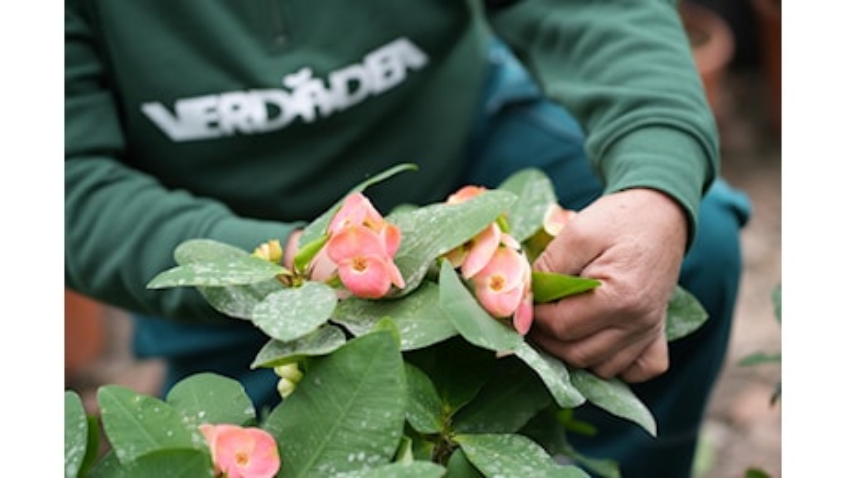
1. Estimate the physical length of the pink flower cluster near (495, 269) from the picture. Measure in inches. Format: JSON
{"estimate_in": 3.5}
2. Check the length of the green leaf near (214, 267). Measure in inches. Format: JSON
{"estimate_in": 3.0}
